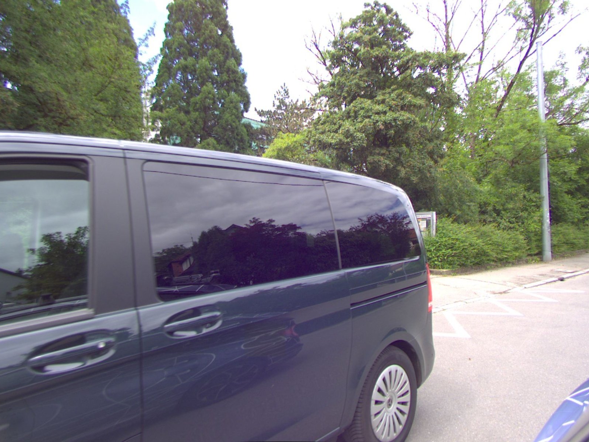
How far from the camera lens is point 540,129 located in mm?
14232

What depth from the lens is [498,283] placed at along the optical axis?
9.63 metres

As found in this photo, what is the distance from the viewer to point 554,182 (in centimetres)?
1731

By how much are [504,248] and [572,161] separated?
10.9 metres

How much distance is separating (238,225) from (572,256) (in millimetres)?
19373

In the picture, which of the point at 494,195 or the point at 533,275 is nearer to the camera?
the point at 533,275

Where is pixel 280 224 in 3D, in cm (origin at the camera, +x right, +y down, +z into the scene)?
(-8, 2, 198)

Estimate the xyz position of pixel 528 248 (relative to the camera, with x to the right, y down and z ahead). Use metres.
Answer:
(9.39, 1.07, 15.05)

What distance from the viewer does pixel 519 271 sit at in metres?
11.7

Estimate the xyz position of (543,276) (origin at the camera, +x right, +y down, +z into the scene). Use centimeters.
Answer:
(731, 156, 1100)

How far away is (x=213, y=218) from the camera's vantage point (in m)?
1.65

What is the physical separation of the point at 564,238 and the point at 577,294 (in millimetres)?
11140

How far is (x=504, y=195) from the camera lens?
16190 mm

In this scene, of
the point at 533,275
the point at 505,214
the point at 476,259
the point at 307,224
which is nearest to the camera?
the point at 307,224

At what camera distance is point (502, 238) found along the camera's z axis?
43.0ft

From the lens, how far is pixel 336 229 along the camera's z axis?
7.16ft

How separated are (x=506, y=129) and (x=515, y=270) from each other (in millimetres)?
7125

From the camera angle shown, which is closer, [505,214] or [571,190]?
[505,214]

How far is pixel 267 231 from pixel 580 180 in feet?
77.1

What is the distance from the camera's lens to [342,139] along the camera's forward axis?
11.6 metres

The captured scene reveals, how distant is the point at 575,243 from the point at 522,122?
7765 millimetres

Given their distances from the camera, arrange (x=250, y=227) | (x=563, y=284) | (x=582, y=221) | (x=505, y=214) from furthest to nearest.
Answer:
(x=582, y=221)
(x=505, y=214)
(x=563, y=284)
(x=250, y=227)

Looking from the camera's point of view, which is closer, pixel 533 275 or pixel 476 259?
pixel 533 275
